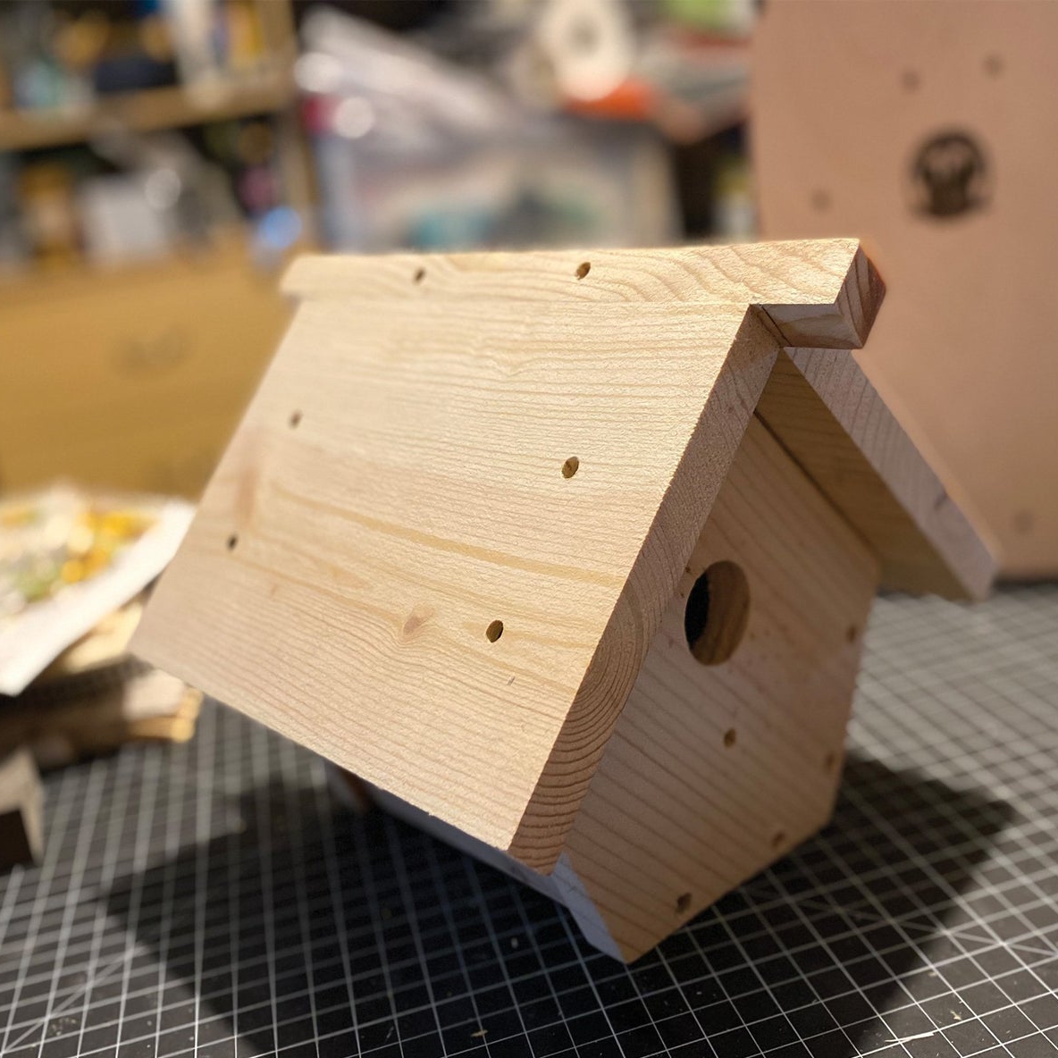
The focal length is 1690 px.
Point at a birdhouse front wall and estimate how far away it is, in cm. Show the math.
Location: (731, 709)
Endpoints: (630, 957), (816, 488)
Apparent size = sqrt((816 - 630)^2 + (957 - 488)^2) = 505 px
Physical size ≈ 17.4 cm
Distance = focal length * physical size / apparent size = 1690 * 17.4 / 505 = 58.2 cm
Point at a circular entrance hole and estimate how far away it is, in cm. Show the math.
Location: (717, 612)
Endpoints: (706, 663), (728, 560)
Apparent size = sqrt((728 - 706)^2 + (663 - 560)^2) = 105 px
Physical size ≈ 3.6 cm
Distance = focal length * physical size / apparent size = 1690 * 3.6 / 105 = 57.9 cm
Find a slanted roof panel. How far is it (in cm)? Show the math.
Location: (461, 537)
Endpoints: (259, 718), (740, 305)
Apparent size = sqrt((740 - 259)^2 + (718 - 305)^2) = 634 px
Physical size ≈ 19.3 cm
Distance = focal length * physical size / apparent size = 1690 * 19.3 / 634 = 51.4 cm
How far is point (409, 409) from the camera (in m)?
0.561
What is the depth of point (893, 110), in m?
0.769
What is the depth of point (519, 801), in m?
0.464
